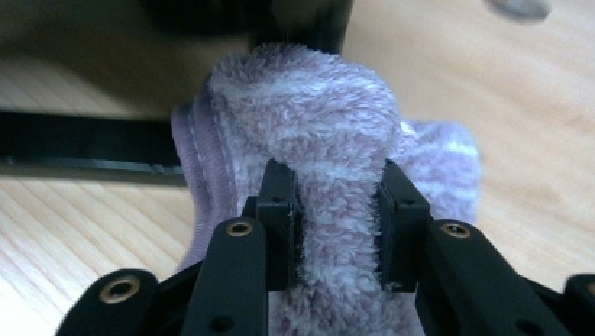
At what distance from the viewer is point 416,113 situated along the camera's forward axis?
0.182m

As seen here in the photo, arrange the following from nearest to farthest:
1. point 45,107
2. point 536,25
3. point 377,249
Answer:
point 377,249 < point 45,107 < point 536,25

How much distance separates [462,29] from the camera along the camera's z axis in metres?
0.233

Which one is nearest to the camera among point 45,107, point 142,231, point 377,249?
point 377,249

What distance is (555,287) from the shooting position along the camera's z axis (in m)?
0.129

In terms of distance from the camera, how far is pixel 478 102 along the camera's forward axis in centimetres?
19.2

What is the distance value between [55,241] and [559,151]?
25.3 centimetres

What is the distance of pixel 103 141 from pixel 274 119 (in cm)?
10.4

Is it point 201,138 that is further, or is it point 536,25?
point 536,25

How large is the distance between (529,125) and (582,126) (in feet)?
0.112

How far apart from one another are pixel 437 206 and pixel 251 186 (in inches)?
2.47

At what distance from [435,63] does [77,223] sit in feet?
0.728

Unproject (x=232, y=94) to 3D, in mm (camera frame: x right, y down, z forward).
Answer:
(-23, -26, 111)

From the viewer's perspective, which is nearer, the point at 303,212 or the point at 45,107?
the point at 303,212

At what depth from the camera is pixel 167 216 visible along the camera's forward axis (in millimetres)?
138

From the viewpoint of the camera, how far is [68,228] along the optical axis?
132 millimetres

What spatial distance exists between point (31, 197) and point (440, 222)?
164 mm

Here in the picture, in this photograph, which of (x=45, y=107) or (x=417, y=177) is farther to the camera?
(x=45, y=107)

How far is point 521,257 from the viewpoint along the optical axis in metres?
0.139

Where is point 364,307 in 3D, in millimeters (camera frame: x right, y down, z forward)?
(17, 36, 81)

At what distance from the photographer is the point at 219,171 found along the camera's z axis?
0.374 feet

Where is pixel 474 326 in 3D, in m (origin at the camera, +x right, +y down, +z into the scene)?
(0.028, 0.025, 0.049)

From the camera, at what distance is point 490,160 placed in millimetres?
168
